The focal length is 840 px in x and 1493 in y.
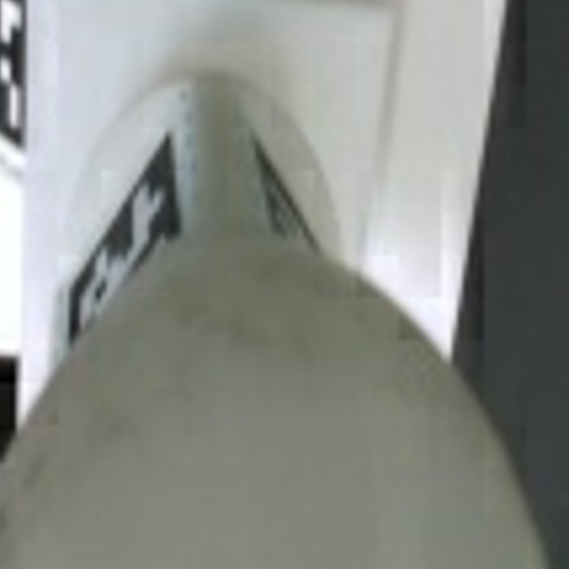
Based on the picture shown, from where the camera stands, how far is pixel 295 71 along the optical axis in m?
0.132

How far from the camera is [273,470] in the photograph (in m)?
0.067

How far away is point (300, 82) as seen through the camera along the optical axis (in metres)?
0.132

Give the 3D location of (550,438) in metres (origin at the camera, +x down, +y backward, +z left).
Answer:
(0.024, -0.244, -0.075)

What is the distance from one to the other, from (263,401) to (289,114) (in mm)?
68

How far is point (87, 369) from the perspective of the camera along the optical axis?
0.241 feet

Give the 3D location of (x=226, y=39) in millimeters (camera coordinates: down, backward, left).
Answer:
(-21, -129, 9)

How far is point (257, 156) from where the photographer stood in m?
0.116

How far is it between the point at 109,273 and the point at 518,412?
0.156 m

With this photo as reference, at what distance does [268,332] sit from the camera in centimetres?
7.2

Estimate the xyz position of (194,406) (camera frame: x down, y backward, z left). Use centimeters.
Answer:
(0.6, -6.8, 0.7)

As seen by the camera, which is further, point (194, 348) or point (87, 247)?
point (87, 247)

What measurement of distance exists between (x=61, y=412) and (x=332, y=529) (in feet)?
0.079

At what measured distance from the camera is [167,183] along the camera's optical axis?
0.364 feet

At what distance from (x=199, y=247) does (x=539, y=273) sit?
0.166m

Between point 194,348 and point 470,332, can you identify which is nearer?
point 194,348

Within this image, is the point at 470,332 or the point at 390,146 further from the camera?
the point at 470,332

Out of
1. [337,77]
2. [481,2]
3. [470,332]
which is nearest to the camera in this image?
[337,77]

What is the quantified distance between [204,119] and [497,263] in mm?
127

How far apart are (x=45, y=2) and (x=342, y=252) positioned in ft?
0.174

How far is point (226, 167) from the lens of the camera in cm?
10.9

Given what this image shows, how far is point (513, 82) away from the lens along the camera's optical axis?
21.2 cm

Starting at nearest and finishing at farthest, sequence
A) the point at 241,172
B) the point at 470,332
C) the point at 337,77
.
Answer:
1. the point at 241,172
2. the point at 337,77
3. the point at 470,332
